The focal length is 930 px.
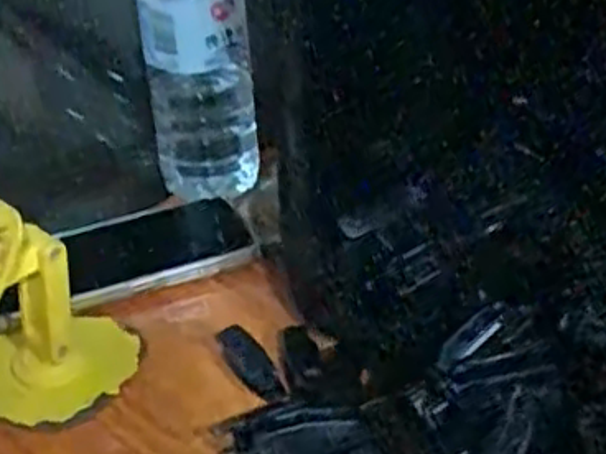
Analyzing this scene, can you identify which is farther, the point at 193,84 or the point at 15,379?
the point at 193,84

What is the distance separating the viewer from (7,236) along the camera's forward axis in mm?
427

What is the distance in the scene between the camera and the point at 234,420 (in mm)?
459

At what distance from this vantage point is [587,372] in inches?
14.51

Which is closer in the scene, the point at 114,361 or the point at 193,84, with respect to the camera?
the point at 114,361

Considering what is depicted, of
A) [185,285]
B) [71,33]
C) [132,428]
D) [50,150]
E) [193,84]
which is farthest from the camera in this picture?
[50,150]

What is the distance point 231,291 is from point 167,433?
0.375 feet

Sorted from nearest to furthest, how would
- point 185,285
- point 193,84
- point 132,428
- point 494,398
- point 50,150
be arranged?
point 494,398 → point 132,428 → point 185,285 → point 193,84 → point 50,150

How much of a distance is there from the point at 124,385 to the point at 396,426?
0.515 ft

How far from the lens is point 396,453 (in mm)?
390

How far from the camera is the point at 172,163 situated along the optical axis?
64.3 cm

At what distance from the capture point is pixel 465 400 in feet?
1.27

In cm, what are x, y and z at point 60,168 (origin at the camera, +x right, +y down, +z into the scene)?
(-21.1, -5.1, 78.8)

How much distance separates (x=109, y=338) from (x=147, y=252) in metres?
0.13

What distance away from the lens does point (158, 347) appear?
512mm

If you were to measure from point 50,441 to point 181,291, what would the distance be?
12.5 centimetres

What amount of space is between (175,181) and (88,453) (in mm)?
251

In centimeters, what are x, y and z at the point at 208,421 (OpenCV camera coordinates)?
(-4.7, 9.6, 46.1)

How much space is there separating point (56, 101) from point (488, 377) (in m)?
0.45

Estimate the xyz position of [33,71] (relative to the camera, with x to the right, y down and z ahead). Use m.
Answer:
(-0.204, -0.118, 0.682)

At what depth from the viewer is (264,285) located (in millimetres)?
555

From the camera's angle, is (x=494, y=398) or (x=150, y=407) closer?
(x=494, y=398)

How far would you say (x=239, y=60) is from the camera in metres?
0.61
